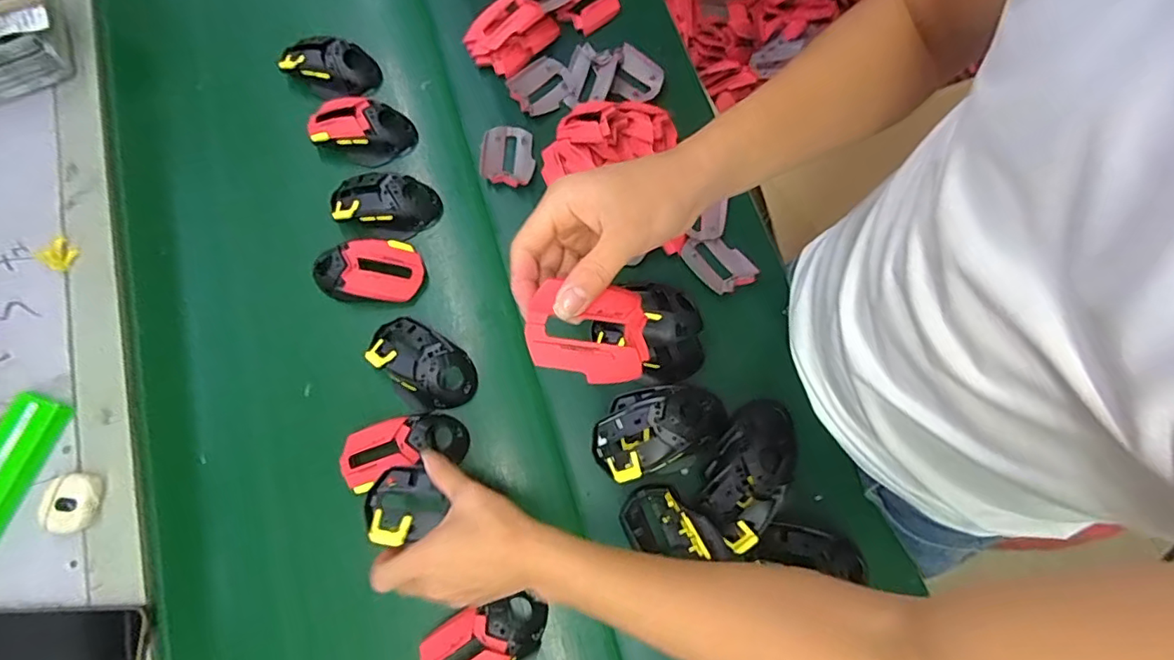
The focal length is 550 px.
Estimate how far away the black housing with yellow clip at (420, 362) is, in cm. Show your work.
Edge pixels: (379, 328), (471, 400)
Physical span: about 12.0 cm
Span in pixels = sqrt((471 - 379)^2 + (400 - 328)^2) = 117 px
Depth = focal length * physical span / span in pixels = 550 * 12.0 / 117 = 56.4 cm
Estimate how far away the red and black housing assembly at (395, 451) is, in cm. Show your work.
Edge pixels: (340, 472), (468, 431)
Physical span: about 13.2 cm
Span in pixels = sqrt((468 - 340)^2 + (472 - 431)^2) = 134 px
Depth = focal length * physical span / span in pixels = 550 * 13.2 / 134 = 54.2 cm
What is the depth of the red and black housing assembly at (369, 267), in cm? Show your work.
Edge pixels: (312, 269), (426, 273)
Physical span: about 12.2 cm
Span in pixels = sqrt((426 - 312)^2 + (273 - 269)^2) = 114 px
Depth = focal length * physical span / span in pixels = 550 * 12.2 / 114 = 58.9 cm
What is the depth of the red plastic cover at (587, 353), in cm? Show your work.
Edge pixels: (524, 321), (647, 321)
Physical span: about 7.6 cm
Span in pixels = 647 - 524 = 123 px
Depth = focal length * physical span / span in pixels = 550 * 7.6 / 123 = 34.0 cm
